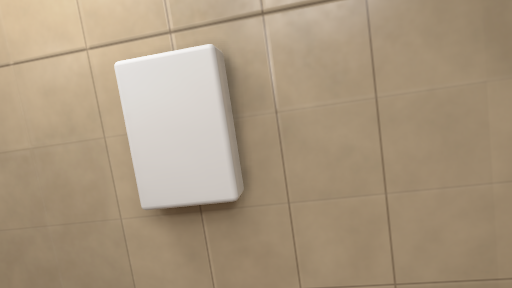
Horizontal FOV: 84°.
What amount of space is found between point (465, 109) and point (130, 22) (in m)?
1.06

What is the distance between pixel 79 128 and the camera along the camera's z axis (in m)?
1.00

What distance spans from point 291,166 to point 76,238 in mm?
841

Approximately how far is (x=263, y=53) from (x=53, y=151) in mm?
825

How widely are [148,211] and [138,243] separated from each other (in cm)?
13.0

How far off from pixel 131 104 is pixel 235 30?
38.9 cm

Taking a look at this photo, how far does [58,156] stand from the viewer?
1.02 metres

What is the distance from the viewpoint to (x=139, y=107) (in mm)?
850

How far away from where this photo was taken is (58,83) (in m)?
0.99

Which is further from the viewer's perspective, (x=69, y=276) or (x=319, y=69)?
(x=69, y=276)

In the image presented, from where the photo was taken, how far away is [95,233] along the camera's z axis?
1040mm

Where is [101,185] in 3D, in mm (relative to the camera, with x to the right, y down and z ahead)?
(-551, 148, 1012)

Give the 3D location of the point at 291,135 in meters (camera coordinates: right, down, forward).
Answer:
(0.112, -0.027, 0.897)

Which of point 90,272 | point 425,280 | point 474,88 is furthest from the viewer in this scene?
point 90,272

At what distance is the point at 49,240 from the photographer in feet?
3.52

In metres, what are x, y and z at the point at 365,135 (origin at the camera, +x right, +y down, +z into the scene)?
(0.334, -0.026, 0.866)

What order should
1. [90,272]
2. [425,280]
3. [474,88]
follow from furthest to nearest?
[90,272] > [425,280] > [474,88]

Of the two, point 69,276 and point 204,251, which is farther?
point 69,276

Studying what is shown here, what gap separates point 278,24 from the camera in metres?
0.86

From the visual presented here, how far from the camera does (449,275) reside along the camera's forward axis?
0.88 metres

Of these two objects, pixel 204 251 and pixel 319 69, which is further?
pixel 204 251

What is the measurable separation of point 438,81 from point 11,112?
1427 millimetres

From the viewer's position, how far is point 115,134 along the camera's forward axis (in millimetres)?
980
